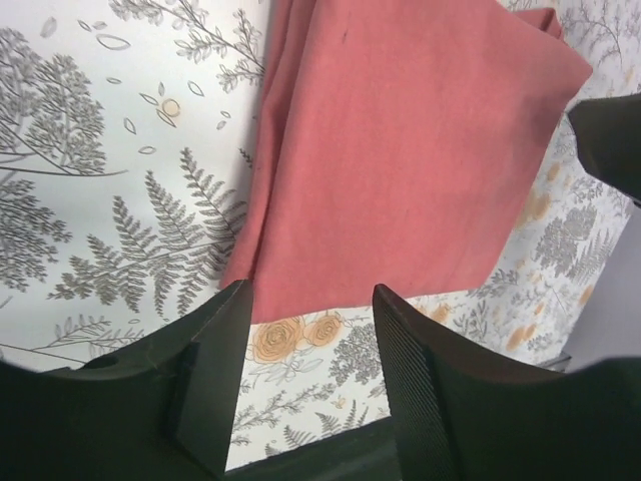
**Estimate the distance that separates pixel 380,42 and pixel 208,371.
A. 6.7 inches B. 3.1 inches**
A

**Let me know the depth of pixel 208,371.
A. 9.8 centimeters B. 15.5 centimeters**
A

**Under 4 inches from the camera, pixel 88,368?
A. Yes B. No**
A

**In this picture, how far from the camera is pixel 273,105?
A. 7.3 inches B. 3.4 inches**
A

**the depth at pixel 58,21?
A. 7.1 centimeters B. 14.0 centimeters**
B

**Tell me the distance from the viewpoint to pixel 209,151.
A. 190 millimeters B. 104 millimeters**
A

